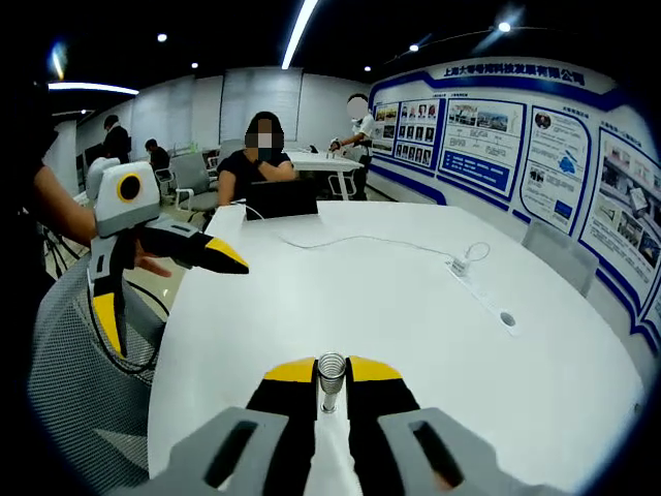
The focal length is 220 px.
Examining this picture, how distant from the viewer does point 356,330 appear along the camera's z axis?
0.300 metres

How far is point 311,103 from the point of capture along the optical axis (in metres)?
3.757

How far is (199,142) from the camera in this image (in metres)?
3.405

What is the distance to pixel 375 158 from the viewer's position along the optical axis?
411.4cm

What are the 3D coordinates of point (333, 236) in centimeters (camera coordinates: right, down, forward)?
(-0.4, -5.1, 55.9)

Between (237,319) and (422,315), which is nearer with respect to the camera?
(237,319)

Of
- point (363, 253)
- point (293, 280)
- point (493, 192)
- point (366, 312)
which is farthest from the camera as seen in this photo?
point (493, 192)

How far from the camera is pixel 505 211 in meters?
1.660

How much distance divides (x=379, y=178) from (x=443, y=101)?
2.134m

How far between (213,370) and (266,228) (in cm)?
41.7

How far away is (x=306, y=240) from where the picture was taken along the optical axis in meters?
0.528

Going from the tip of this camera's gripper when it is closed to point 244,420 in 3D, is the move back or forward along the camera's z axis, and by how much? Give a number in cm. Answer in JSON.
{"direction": "back", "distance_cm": 7.8}

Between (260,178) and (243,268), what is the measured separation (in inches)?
39.30

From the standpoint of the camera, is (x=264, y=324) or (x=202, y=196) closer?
(x=264, y=324)

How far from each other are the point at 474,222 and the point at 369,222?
1.857 feet

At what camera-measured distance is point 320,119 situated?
3979mm

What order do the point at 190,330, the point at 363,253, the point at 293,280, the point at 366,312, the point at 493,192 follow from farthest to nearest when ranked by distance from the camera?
the point at 493,192
the point at 363,253
the point at 293,280
the point at 366,312
the point at 190,330

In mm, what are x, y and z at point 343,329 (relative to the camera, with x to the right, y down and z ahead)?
(12, 105, 299)

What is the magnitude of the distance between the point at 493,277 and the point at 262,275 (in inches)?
21.63

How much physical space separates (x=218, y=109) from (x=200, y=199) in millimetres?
2901

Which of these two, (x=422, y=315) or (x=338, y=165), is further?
(x=338, y=165)

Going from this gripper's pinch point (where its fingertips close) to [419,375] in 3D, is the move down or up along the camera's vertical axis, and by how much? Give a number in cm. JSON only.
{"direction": "down", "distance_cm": 9.2}

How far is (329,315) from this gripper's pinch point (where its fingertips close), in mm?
197

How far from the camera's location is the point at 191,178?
1819mm

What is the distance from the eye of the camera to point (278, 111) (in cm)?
363.8

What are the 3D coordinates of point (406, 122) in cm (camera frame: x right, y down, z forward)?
(117.1, -218.3, 293.3)

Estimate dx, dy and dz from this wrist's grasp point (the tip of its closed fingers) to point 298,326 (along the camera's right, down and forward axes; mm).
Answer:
(-55, 38, 170)
